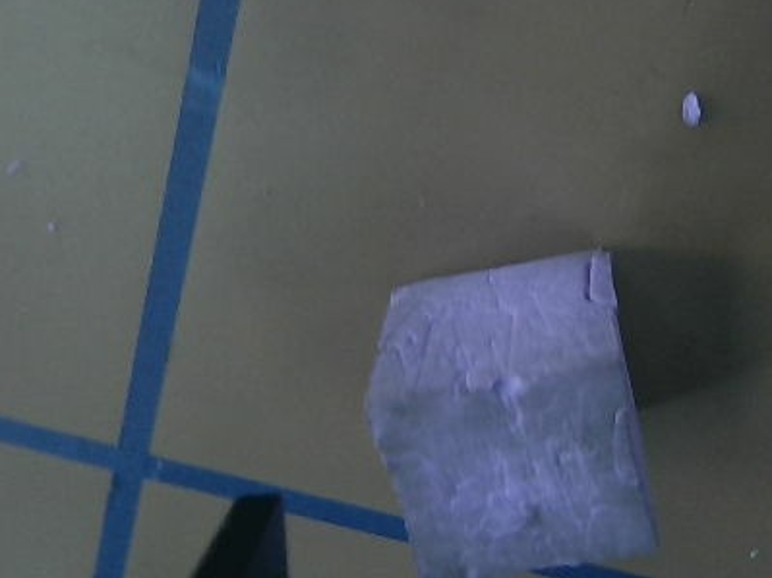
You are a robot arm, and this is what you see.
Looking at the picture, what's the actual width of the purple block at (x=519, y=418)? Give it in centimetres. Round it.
7 cm
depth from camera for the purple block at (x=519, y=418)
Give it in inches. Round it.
Approximately 9 in.
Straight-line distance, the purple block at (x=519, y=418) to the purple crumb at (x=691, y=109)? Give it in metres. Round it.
Roughly 0.09 m.
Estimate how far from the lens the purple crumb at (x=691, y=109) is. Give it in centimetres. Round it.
24 cm or so.
